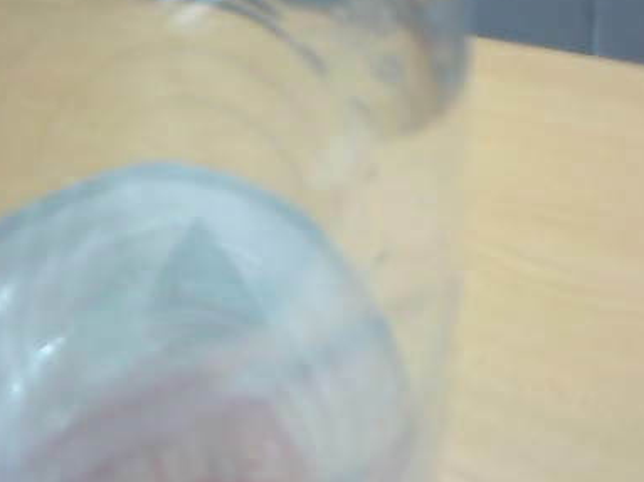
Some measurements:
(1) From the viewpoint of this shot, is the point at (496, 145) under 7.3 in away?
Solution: Nope
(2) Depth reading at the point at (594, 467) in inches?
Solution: 11.0 in
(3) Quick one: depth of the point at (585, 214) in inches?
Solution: 15.3 in
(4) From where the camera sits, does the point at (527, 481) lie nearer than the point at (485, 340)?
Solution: Yep
